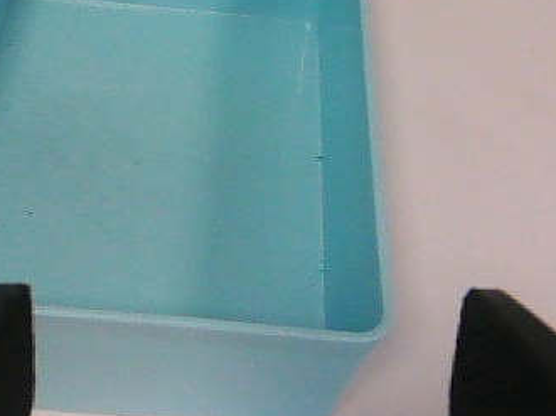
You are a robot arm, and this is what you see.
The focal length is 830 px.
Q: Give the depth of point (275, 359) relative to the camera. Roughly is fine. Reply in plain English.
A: Looks like 13 in.
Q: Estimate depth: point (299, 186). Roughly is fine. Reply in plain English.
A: That's 19 in.
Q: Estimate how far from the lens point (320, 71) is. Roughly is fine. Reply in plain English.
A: Depth: 21 in.
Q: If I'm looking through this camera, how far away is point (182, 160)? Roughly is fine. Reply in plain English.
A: Roughly 19 in.
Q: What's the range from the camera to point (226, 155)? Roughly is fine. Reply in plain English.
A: 19 in.
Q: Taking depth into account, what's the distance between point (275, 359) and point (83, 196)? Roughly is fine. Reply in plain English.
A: Around 7 in, point to point.
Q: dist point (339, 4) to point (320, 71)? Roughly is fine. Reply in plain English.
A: roughly 2 in
